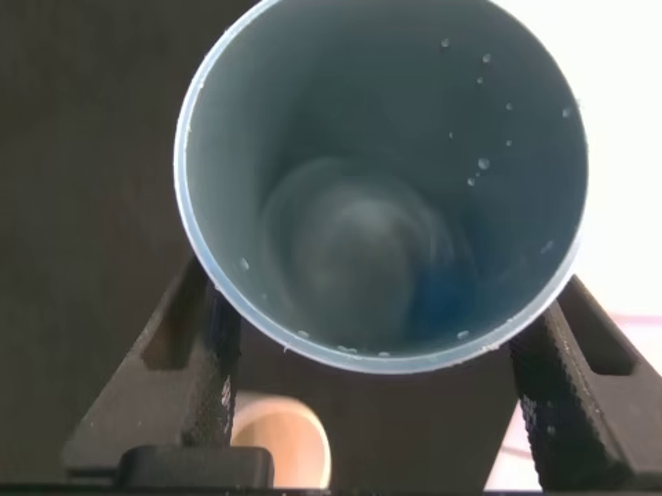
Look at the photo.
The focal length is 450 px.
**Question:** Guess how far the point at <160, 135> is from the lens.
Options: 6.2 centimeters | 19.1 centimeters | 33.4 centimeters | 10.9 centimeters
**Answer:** 33.4 centimeters

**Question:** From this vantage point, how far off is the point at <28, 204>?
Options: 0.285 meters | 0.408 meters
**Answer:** 0.285 meters

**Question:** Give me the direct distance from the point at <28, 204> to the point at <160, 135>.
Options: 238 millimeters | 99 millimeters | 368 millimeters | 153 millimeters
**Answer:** 99 millimeters

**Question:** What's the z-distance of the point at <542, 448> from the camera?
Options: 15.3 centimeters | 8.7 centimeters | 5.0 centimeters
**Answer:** 8.7 centimeters

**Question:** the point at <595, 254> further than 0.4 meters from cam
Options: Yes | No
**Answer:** Yes

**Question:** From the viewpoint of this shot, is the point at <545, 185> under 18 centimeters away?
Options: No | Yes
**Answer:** Yes

